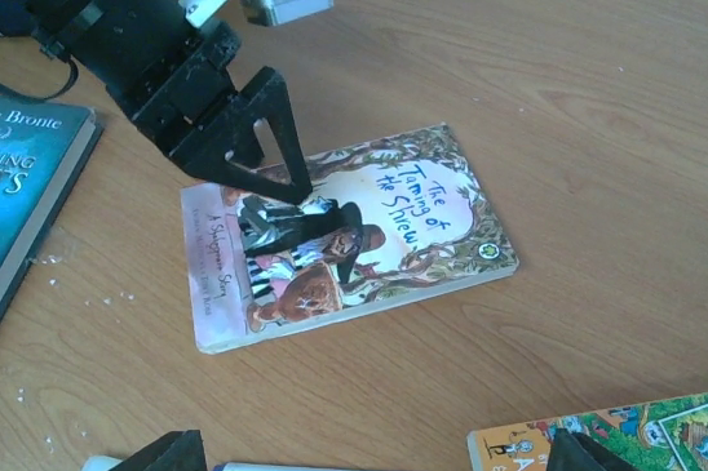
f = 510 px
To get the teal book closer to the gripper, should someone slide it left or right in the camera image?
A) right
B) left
A
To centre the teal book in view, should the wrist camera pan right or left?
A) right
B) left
B
